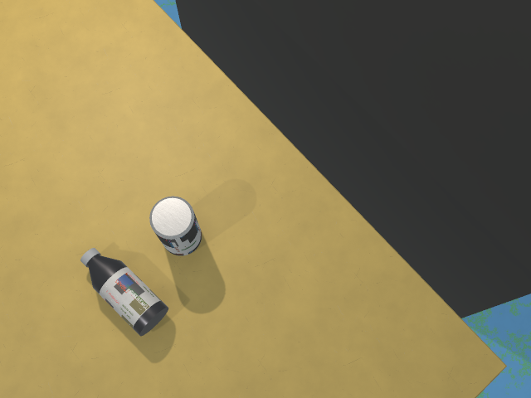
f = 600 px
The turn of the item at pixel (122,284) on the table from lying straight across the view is 43 degrees.
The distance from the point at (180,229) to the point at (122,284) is 13.3 centimeters.
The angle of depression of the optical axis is 72 degrees.
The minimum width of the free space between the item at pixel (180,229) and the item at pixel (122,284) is 6.3 centimeters.
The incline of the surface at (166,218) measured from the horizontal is 0 degrees.
